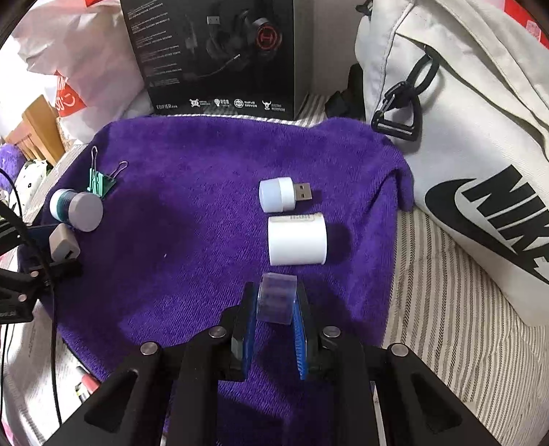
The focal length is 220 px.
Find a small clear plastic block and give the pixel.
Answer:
(275, 297)

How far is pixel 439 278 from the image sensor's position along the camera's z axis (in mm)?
128

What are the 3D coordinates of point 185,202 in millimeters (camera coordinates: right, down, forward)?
(-72, -17, 169)

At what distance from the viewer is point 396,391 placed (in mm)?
45

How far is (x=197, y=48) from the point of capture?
17.6 cm

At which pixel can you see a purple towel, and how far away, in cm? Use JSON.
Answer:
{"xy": [197, 189], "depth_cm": 17.5}

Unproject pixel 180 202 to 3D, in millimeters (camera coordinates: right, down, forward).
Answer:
(-76, -17, 169)

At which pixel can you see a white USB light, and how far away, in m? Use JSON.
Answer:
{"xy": [281, 194], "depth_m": 0.142}

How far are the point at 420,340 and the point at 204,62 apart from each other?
317mm

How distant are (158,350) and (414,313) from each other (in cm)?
14.6

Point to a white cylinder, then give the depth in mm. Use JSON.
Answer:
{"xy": [297, 239], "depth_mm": 117}

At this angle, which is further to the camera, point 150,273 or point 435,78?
point 150,273

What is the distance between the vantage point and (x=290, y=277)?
4.67 inches

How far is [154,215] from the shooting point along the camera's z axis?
164mm

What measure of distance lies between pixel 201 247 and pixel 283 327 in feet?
0.249

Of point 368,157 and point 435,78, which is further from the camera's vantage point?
point 368,157

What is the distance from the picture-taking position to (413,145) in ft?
0.398

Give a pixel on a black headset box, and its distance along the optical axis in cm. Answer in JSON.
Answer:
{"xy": [212, 47], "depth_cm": 17.4}

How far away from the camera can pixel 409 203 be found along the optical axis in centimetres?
14.9

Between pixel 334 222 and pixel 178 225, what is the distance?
11.3 cm

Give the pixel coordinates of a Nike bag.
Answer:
(469, 149)

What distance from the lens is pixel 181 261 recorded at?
14.1 centimetres

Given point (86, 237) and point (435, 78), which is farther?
point (86, 237)
